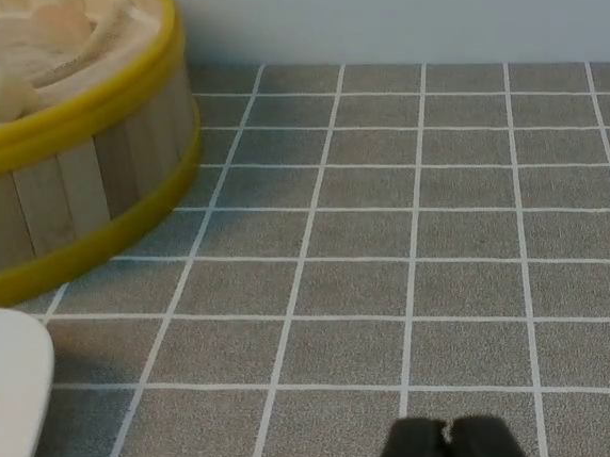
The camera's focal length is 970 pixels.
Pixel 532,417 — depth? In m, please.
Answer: Estimated at 0.328 m.
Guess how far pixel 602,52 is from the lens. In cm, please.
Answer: 55.9 cm.
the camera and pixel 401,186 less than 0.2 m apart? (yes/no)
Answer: No.
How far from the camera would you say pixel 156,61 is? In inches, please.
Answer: It's 17.0 in away.
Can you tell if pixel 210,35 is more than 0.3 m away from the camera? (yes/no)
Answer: Yes.
